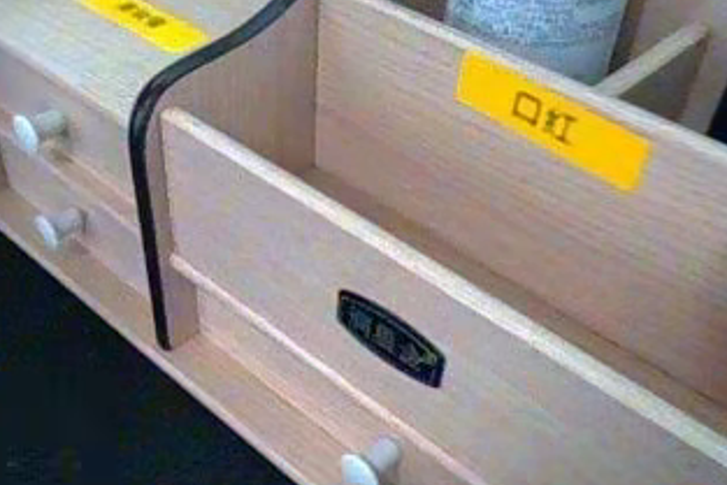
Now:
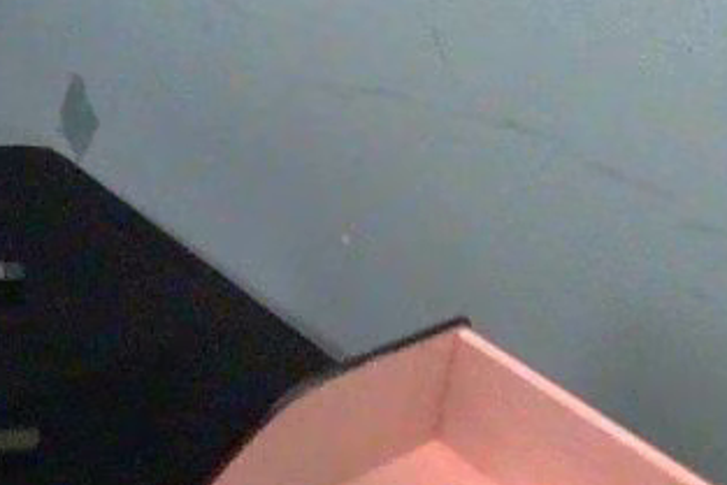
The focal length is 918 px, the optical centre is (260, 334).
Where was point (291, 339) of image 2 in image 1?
out of view
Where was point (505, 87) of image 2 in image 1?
out of view
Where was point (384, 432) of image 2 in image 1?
out of view
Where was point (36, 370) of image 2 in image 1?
out of view
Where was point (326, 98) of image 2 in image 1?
out of view
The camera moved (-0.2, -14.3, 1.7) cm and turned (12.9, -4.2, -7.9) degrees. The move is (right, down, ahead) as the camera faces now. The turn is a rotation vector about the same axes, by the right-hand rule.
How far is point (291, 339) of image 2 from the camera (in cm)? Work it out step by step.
In image 1: out of view, so can't triangulate
Depth by eye ≈ 59.1 cm
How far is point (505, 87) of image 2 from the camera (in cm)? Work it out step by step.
In image 1: out of view, so can't triangulate
Depth by eye ≈ 41.0 cm
